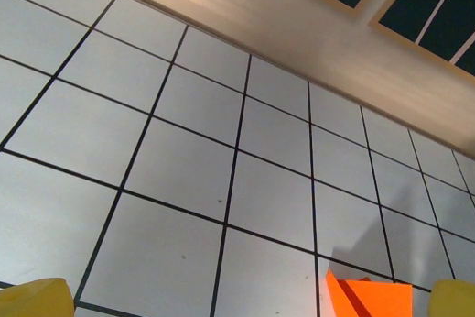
For the gripper to line up with the bright orange paper @ <372, 311>, what vertical move in the tool frame is needed? Down: 6.9 inches
Is the gripper going to be short of the bright orange paper @ <372, 311> even after moving 9 inches in the direction it points? Yes or no? No
For alignment with the bright orange paper @ <372, 311>, would you move the gripper left or right? Right
